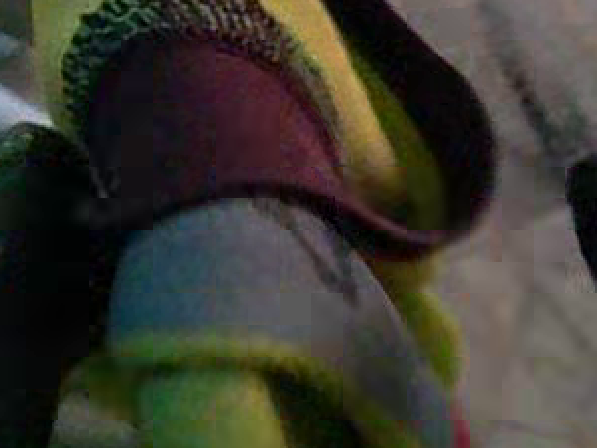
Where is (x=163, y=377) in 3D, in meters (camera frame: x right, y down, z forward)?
(-0.011, 0.012, 0.066)

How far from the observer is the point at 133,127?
0.076 m

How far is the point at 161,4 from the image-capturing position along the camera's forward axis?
80mm

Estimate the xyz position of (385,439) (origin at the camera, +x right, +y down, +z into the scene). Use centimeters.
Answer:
(0.8, 1.9, 7.5)

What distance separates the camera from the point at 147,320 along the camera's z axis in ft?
0.216

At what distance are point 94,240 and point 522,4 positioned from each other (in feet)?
2.839

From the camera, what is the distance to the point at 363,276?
7.6cm

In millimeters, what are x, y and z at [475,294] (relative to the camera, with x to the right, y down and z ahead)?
(168, 65, 789)

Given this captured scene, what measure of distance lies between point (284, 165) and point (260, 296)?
1.3 centimetres

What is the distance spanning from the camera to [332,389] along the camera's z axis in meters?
0.069

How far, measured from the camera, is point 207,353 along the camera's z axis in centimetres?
6.4

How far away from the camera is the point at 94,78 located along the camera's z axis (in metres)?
0.082

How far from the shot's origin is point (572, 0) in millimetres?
854

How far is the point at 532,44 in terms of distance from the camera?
33.43 inches

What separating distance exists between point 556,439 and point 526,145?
10.98 inches
